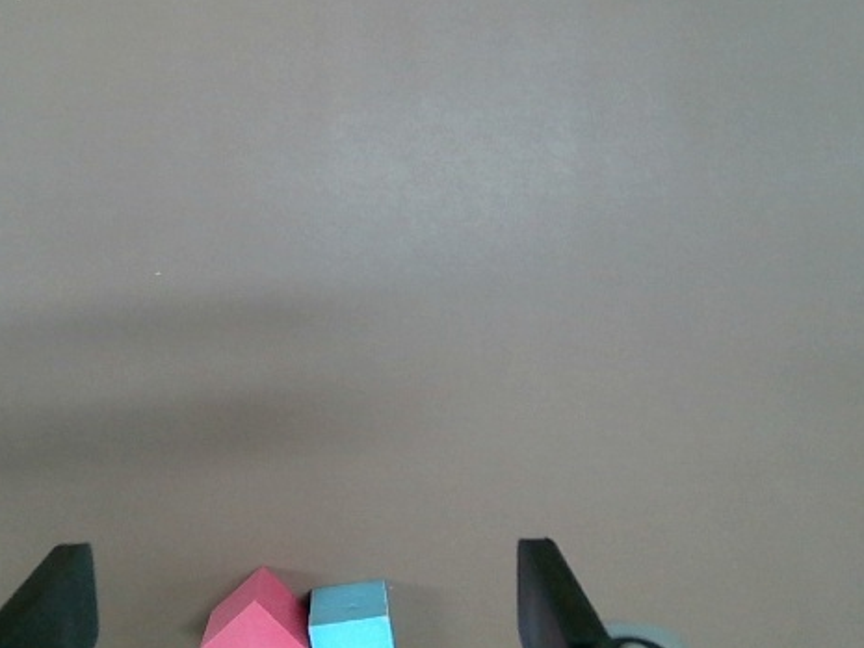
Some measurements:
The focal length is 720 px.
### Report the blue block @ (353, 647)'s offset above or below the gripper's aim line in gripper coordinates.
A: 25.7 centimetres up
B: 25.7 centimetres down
B

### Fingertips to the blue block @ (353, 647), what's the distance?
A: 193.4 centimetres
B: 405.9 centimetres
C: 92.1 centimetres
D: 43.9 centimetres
D

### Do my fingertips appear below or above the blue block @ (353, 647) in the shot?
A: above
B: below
A

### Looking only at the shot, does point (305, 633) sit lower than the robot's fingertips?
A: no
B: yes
B

